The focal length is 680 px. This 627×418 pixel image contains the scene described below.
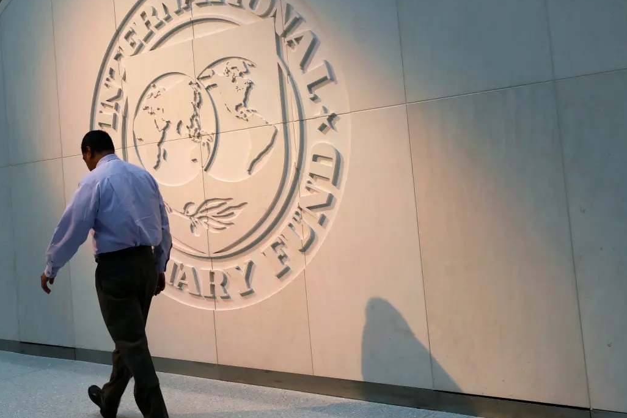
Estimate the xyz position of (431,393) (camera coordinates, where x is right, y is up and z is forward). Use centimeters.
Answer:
(60, -93, 344)

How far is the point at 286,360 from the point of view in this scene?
13.3 ft

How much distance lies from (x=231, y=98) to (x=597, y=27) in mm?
2209

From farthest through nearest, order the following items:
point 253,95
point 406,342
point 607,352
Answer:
point 253,95, point 406,342, point 607,352

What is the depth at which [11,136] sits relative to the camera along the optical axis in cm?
581

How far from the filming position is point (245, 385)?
4.25 meters

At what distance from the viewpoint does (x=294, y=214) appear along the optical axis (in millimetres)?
3970

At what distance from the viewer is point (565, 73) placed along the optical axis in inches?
116

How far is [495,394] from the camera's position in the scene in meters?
3.22

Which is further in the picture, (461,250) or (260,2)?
(260,2)

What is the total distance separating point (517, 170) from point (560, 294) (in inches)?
23.1

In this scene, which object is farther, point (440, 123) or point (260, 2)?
point (260, 2)

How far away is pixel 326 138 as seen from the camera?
3805 mm

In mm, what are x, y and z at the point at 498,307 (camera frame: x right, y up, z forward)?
(866, -460, 3192)

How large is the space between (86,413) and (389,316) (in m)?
1.85

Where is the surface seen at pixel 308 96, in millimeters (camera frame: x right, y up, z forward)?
(-26, 646, 3876)

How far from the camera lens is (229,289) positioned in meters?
4.35

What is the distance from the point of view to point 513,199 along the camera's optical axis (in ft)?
10.3

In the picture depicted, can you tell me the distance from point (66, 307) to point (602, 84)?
435 cm

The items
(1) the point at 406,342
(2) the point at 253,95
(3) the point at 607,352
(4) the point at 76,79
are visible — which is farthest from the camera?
(4) the point at 76,79

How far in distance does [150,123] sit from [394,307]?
7.39 feet

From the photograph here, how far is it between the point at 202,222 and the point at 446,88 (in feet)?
6.27

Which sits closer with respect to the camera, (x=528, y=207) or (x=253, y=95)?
(x=528, y=207)
